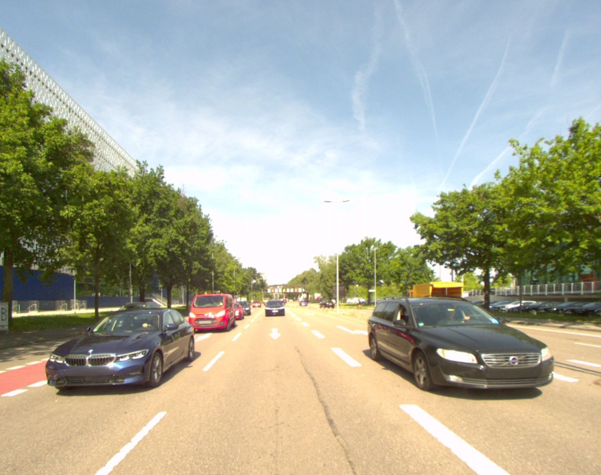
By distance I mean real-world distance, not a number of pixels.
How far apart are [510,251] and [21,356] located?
26.9 meters

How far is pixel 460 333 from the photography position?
638cm

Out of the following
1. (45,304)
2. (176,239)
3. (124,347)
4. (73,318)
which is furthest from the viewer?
(45,304)

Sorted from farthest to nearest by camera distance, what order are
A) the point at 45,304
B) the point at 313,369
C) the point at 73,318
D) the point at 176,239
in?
the point at 45,304 → the point at 176,239 → the point at 73,318 → the point at 313,369

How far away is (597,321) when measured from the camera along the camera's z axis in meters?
20.8

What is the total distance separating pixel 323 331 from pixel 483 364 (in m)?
11.5

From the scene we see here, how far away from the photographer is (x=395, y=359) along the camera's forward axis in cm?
689

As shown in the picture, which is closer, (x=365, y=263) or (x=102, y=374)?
(x=102, y=374)

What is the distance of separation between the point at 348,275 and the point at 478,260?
37.2m

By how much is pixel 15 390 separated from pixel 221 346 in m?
6.73

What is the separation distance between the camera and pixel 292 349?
38.0ft

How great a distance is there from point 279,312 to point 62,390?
28.1 m

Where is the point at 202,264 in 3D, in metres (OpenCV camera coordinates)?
(-13.38, 3.69, 48.04)

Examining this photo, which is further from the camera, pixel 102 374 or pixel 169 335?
pixel 169 335

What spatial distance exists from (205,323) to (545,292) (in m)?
49.7

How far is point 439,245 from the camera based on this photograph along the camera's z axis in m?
30.9

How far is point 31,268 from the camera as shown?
859 inches

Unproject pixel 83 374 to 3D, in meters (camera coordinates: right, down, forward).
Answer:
(-3.50, 2.16, 5.25)

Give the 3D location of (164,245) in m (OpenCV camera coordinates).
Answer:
(-13.52, 0.82, 35.02)

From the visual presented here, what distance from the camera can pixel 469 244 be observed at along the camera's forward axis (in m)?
30.2

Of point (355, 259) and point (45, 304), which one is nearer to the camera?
point (45, 304)

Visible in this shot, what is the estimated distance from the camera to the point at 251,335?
16.4 metres

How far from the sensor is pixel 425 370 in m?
5.77
